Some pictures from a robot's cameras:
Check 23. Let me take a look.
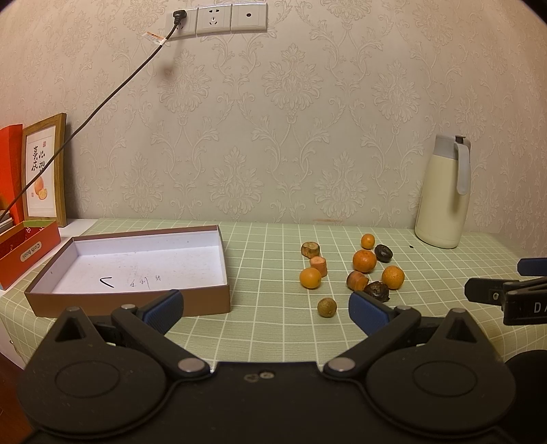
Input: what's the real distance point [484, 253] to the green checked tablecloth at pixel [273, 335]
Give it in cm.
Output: ~60.5 cm
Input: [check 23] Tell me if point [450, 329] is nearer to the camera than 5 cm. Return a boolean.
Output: false
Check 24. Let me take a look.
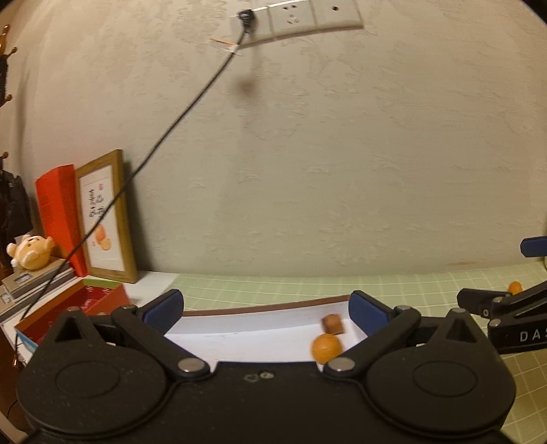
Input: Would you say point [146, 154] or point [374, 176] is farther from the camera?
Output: point [146, 154]
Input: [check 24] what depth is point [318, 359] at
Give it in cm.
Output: ~28.2 cm
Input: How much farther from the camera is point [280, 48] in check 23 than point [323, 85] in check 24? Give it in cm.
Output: 9.2 cm
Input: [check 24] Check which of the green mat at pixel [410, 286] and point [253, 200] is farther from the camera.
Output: point [253, 200]
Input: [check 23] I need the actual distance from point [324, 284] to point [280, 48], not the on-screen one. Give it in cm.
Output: ~54.4 cm
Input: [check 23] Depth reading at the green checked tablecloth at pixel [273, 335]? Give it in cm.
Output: ~30.0 cm
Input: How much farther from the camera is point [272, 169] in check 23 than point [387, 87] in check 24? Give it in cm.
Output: 24.8 cm
